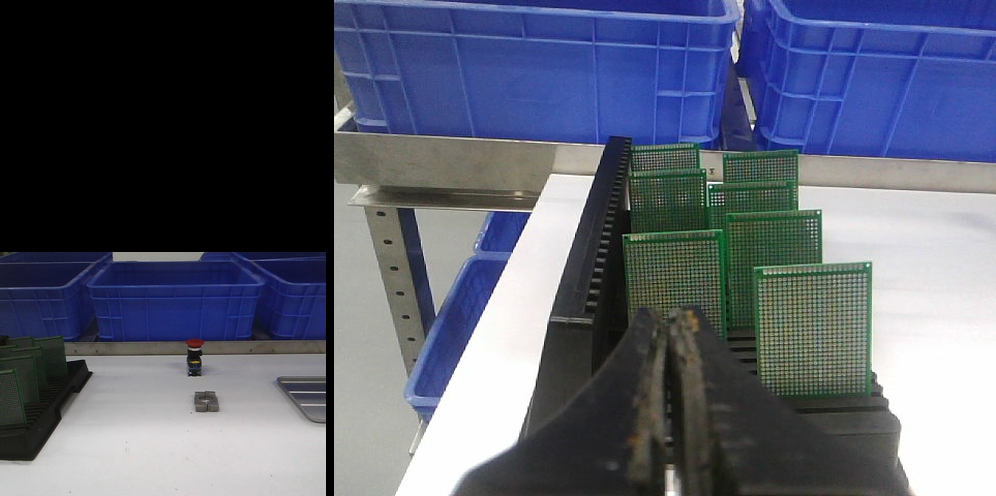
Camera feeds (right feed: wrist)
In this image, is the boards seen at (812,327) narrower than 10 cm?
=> yep
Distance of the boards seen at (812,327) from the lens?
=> 27.2 cm
